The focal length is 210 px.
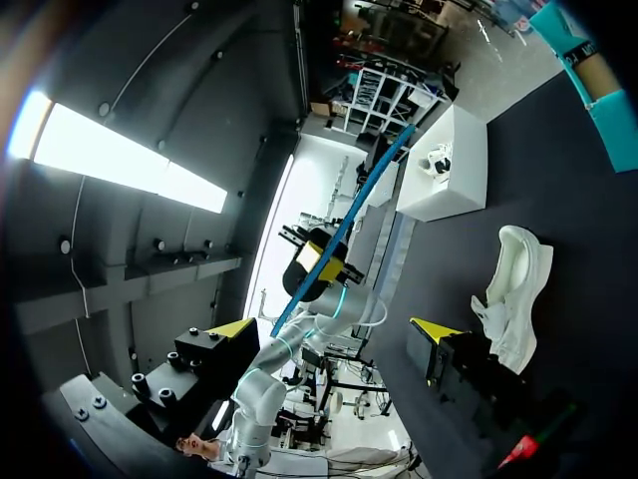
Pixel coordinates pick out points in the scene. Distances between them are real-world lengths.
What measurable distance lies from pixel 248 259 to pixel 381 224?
4.042 metres

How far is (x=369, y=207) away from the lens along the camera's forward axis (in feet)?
7.427

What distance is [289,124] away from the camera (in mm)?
4716

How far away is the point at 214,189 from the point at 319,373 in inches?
92.83

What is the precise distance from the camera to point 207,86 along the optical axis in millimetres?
1919

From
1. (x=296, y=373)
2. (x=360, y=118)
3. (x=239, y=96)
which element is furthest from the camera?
(x=296, y=373)

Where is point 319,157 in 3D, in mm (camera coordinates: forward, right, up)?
(4796, -359, 2158)

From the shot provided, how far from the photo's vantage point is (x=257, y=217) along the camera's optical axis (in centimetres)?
475.9

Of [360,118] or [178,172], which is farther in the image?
[360,118]

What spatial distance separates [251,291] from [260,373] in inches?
187.95

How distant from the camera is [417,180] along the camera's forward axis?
79.8 centimetres

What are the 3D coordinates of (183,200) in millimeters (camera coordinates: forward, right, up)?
(1529, -1377, 417)

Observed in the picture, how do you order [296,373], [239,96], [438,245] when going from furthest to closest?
[296,373]
[239,96]
[438,245]

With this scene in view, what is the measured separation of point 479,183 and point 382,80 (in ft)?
10.392

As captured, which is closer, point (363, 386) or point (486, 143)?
point (486, 143)

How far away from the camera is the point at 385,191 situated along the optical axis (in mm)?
1497

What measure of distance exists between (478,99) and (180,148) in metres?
3.812

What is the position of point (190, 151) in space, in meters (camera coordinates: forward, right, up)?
(2.320, -2.106, 1.387)

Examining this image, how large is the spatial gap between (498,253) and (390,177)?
1248mm

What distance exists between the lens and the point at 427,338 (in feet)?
0.261

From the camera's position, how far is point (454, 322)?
1.510ft

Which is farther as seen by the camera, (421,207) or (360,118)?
(360,118)

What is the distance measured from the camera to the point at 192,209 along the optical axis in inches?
113.34
